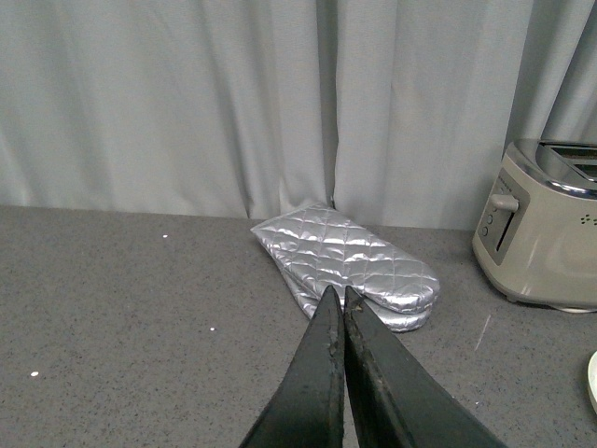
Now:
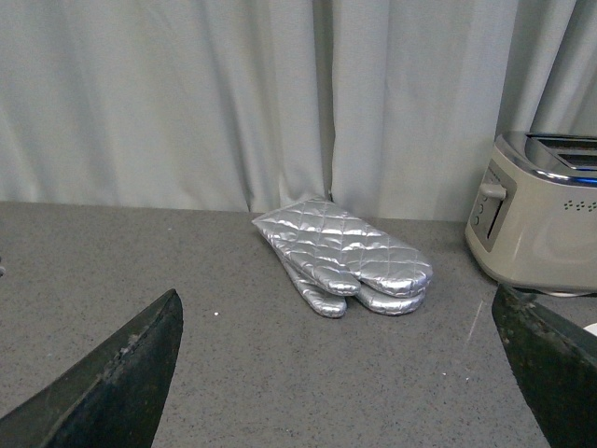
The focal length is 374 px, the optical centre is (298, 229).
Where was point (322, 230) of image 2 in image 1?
[323, 239]
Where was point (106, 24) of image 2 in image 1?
[99, 22]
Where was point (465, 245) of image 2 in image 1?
[473, 255]
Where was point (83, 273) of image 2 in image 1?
[74, 283]
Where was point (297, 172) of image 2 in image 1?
[298, 177]
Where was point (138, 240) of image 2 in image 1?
[132, 247]
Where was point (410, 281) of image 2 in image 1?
[417, 297]
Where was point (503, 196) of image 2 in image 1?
[515, 208]
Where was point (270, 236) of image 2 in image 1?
[269, 246]
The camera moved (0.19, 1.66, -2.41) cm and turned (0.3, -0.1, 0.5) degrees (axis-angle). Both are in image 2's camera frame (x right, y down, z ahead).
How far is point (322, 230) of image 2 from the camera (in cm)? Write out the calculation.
In image 1: (323, 239)
Lens distortion: small
Corrected for the turn = (323, 239) rotated by (-0.3, 0.1, -0.5) degrees = (324, 241)
Shift in y = 241 - 230 = 11 px
Pixels from centre = 241 - 229 = 12 px
Depth = (focal length * move down - pixels from centre * move ahead) / shift = (374 * 1.66 - 12 * (-2.41)) / 11 = (620.84 - (-28.92)) / 11 = 649.76 / 11 = 59.1 cm
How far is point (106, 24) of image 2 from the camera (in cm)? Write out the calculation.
In image 1: (99, 22)
Lens distortion: small
Corrected for the turn = (99, 22) rotated by (-0.3, 0.1, -0.5) degrees = (99, 26)
Shift in x = 99 - 106 = -7 px, too small to triangulate
Depth ≈ 53.9 cm
